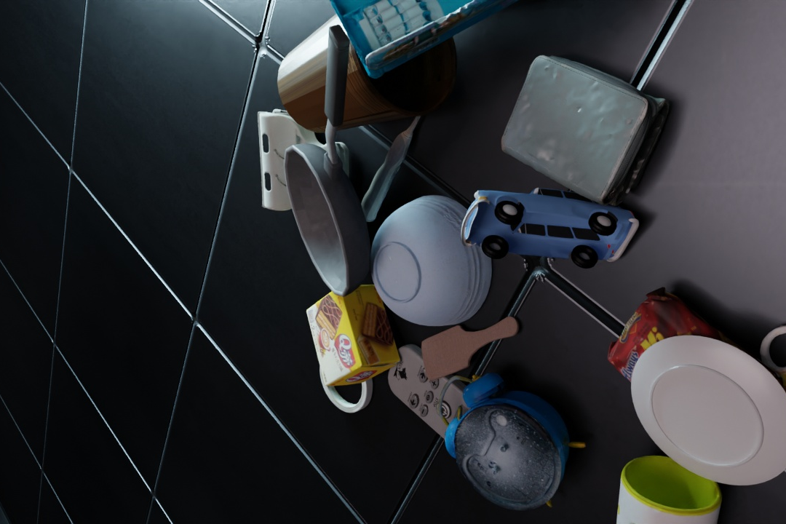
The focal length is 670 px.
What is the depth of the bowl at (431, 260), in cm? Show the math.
Edge pixels: (432, 194), (431, 326)
True size parallel to the image plane ≈ 14.5 cm
Size in pixels = √((432 - 431)² + (326 - 194)²) = 132 px
Depth = focal length · true size / size in pixels = 670 · 14.5 / 132 = 73.6 cm
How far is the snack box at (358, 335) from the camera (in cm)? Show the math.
Edge pixels: (332, 291), (353, 384)
True size parallel to the image plane ≈ 11.8 cm
Size in pixels = √((353 - 332)² + (384 - 291)²) = 95 px
Depth = focal length · true size / size in pixels = 670 · 11.8 / 95 = 83.2 cm
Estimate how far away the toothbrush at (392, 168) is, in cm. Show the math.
Edge pixels: (416, 116), (365, 219)
True size parallel to the image plane ≈ 13.1 cm
Size in pixels = √((416 - 365)² + (219 - 116)²) = 115 px
Depth = focal length · true size / size in pixels = 670 · 13.1 / 115 = 76.3 cm
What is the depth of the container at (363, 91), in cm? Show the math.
Edge pixels: (277, 82), (456, 53)
True size parallel to the image plane ≈ 19.4 cm
Size in pixels = √((456 - 277)² + (82 - 53)²) = 181 px
Depth = focal length · true size / size in pixels = 670 · 19.4 / 181 = 71.8 cm
